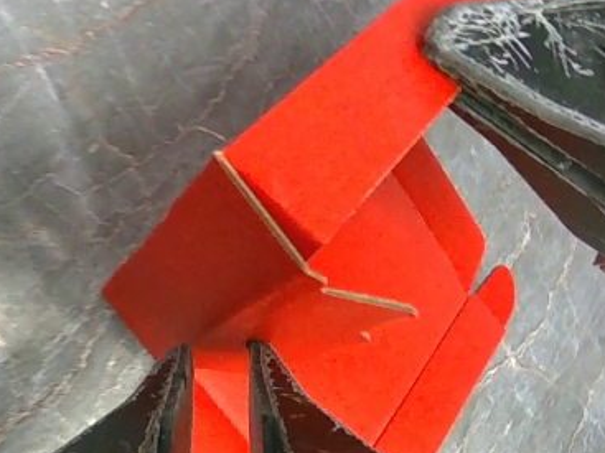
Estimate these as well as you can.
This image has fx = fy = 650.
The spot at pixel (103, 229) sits 6.7 inches from the camera.
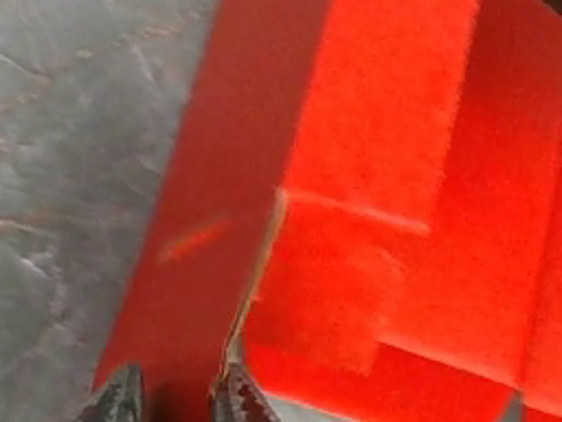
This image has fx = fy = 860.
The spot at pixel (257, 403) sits 4.9 inches from the camera.
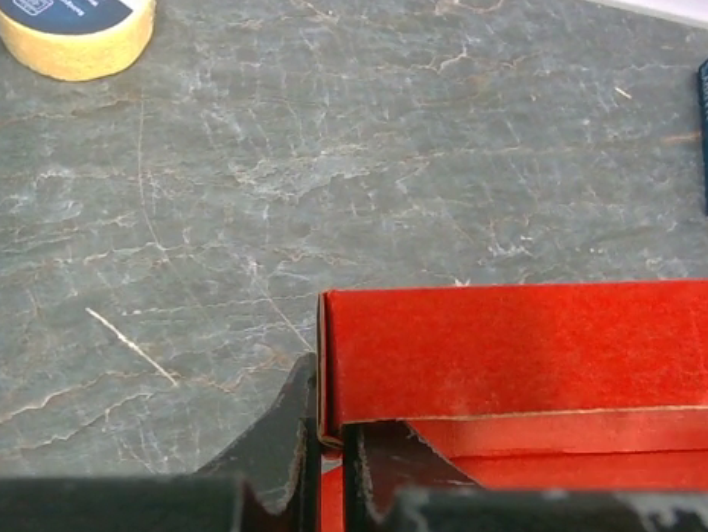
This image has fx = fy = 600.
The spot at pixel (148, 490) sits 1.5 inches from the camera.
